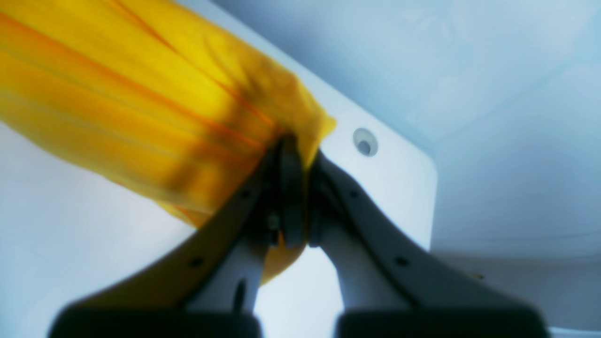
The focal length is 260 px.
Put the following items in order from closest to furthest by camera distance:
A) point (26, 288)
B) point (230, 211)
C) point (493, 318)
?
point (493, 318) → point (230, 211) → point (26, 288)

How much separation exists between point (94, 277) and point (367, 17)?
1.780ft

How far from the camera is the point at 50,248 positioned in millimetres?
282

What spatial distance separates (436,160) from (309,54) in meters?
0.40

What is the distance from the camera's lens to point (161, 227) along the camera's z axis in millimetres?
337

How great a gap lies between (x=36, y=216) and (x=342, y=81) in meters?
0.54

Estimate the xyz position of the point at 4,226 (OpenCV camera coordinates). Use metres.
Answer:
(-0.318, 0.062, 0.270)

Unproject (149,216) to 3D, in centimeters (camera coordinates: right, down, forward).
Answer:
(-19.8, 6.2, 33.4)

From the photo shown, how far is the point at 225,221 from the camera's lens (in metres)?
0.07

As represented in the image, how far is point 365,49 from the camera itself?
488 mm

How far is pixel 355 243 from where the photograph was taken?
2.73 inches

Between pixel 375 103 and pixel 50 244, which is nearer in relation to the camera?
pixel 50 244

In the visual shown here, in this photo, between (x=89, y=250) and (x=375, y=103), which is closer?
(x=89, y=250)

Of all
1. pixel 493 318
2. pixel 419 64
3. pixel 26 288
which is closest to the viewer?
pixel 493 318

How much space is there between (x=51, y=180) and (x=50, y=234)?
0.203 feet

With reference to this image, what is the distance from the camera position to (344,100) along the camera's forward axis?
1.850 feet

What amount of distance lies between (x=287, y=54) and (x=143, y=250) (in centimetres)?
44.8

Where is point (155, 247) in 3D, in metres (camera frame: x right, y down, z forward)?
(-0.185, 0.100, 0.327)

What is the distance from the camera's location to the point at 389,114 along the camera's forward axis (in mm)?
592

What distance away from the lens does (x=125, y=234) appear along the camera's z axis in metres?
0.32

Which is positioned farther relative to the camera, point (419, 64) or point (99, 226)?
point (419, 64)

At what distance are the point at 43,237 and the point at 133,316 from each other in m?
0.36

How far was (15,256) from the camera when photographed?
268 millimetres
